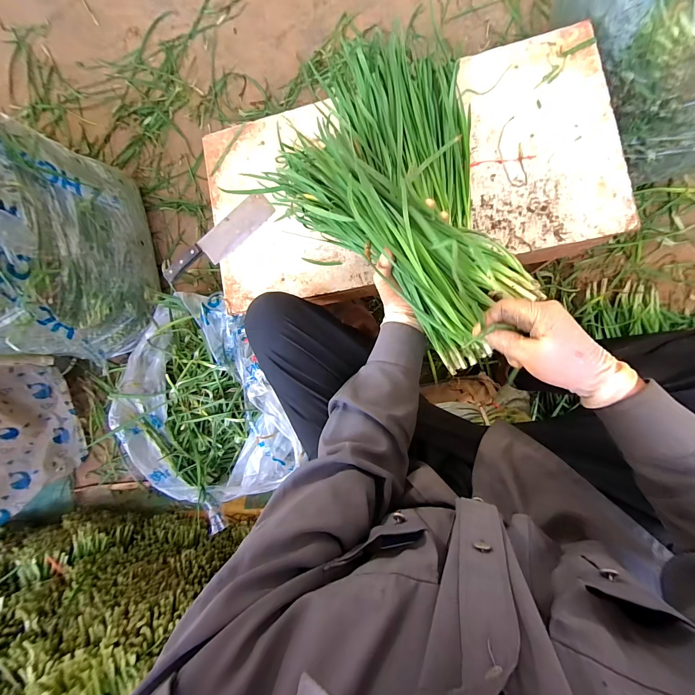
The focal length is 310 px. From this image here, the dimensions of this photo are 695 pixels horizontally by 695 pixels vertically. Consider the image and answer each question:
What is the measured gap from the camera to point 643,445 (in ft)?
1.028

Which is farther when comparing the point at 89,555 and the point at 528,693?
the point at 89,555

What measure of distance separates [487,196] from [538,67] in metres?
0.250

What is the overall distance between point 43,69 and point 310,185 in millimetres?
1497

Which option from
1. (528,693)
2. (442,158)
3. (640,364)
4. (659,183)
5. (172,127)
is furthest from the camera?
(172,127)

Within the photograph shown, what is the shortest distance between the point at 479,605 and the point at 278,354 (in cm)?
36.1

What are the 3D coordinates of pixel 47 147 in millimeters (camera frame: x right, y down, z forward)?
(-718, -479, 745)

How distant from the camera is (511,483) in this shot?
0.398 m

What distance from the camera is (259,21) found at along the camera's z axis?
40.20 inches

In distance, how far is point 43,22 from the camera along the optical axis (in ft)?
3.843

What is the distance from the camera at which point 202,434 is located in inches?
33.42

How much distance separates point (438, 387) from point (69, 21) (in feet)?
6.100

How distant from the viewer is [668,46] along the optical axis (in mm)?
490

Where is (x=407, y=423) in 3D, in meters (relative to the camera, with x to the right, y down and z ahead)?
(0.086, 0.108, 0.443)

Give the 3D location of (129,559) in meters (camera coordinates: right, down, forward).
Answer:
(-0.575, 0.561, 0.822)

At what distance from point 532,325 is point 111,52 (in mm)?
1659

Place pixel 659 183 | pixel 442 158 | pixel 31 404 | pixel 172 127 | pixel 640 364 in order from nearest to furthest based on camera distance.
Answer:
pixel 640 364, pixel 442 158, pixel 659 183, pixel 31 404, pixel 172 127

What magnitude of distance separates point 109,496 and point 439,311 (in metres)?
1.255

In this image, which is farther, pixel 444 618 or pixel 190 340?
pixel 190 340

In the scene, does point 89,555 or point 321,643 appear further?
point 89,555

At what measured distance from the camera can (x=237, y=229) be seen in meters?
0.647

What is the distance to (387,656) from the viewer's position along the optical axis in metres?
0.201

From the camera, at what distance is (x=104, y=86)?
3.642 ft
